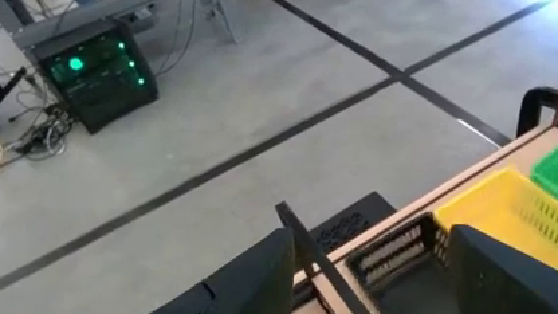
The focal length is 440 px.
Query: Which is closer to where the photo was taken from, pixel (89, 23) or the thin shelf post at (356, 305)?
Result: the thin shelf post at (356, 305)
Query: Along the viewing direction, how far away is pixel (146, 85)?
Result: approx. 2.72 m
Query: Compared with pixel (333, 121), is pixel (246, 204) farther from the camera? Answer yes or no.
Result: no
